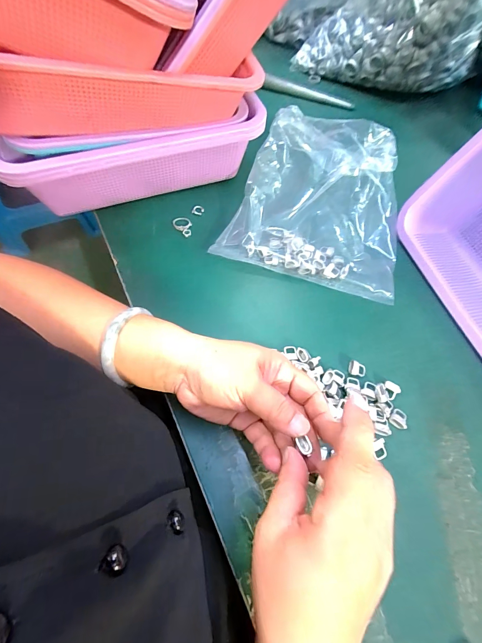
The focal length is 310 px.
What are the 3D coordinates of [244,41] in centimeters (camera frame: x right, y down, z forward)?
(0.3, -29.5, 32.5)

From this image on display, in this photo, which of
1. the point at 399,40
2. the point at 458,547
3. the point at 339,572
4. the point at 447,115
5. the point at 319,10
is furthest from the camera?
the point at 319,10

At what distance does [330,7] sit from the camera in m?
0.631

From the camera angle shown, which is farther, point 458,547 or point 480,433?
point 480,433

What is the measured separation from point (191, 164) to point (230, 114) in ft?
0.239

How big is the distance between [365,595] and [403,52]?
70.2 centimetres

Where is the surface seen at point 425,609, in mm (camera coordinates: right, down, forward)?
(137, 214, 230)

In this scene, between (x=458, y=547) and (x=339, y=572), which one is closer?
(x=339, y=572)

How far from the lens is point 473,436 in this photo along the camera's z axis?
0.293 meters

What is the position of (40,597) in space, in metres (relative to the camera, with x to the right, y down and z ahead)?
(-0.068, 0.094, 0.105)

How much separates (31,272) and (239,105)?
29.9 cm

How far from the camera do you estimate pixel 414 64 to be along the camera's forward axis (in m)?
0.515

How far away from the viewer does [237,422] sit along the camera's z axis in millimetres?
252

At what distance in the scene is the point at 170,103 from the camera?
319 mm

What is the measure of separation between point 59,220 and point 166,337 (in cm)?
120.3

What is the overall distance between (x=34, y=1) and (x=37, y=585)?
1.160 ft

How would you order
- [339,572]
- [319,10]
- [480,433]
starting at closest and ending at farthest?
[339,572]
[480,433]
[319,10]

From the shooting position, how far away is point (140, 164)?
340mm

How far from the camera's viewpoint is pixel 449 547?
250 millimetres

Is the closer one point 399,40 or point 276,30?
point 399,40

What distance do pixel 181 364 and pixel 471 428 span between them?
28.1cm

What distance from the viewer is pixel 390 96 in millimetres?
587

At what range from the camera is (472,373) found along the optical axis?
12.67 inches
